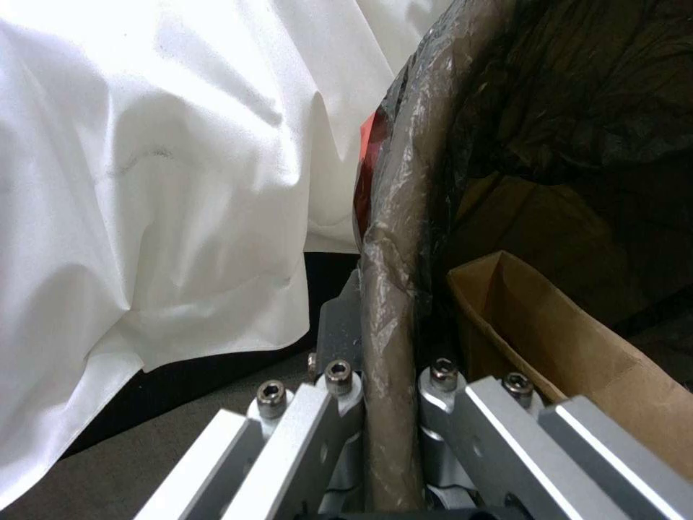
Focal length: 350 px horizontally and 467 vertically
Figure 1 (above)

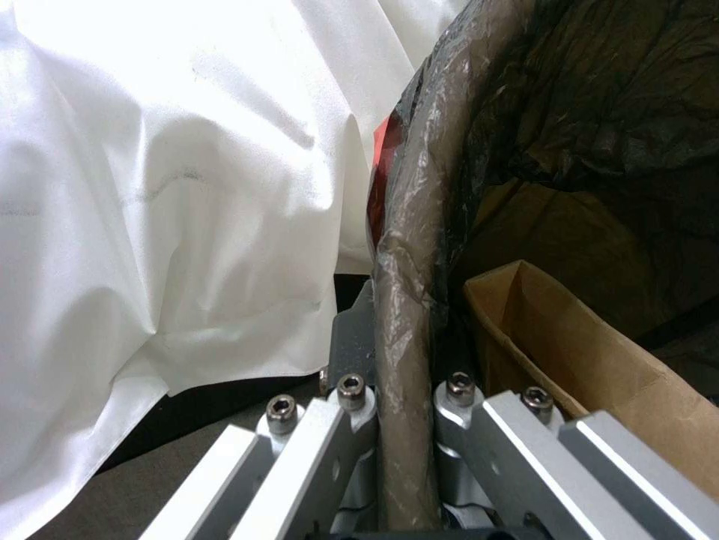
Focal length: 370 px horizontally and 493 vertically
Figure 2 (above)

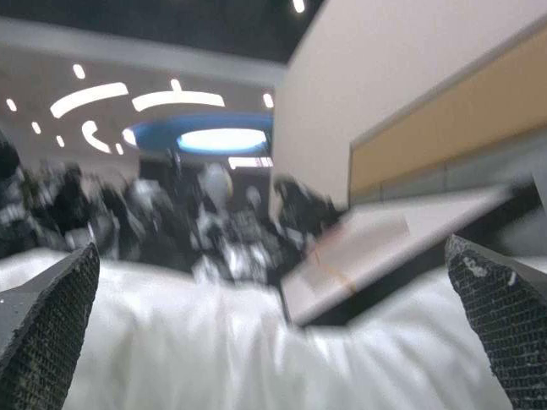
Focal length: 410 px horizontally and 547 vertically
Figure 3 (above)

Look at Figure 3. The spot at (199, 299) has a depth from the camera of forty-seven centimetres.
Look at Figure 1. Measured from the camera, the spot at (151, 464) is thirty-five centimetres away.
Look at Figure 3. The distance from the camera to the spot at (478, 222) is fifty-two centimetres.
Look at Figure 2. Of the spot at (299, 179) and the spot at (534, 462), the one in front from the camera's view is the spot at (534, 462).
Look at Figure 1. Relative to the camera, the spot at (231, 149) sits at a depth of twenty centimetres.
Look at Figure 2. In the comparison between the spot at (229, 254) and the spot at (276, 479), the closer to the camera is the spot at (276, 479).
